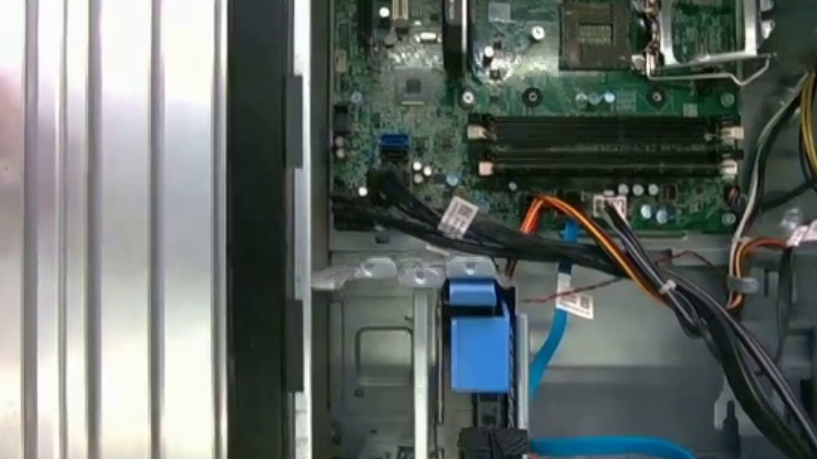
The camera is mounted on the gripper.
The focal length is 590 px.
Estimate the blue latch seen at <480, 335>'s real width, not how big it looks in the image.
0.8 in.
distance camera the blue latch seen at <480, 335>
8.4 in.
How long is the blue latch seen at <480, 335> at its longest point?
1.6 in.
